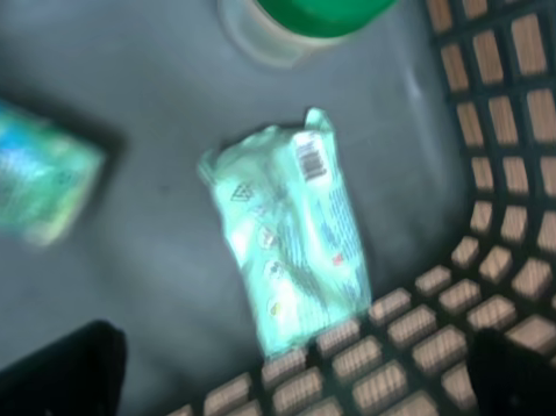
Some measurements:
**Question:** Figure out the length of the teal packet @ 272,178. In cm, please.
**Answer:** Roughly 11.6 centimeters.

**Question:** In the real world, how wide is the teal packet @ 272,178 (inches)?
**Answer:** Just about 2.8 inches.

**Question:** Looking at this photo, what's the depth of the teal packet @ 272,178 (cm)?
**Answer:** Looks like 20.5 centimeters.

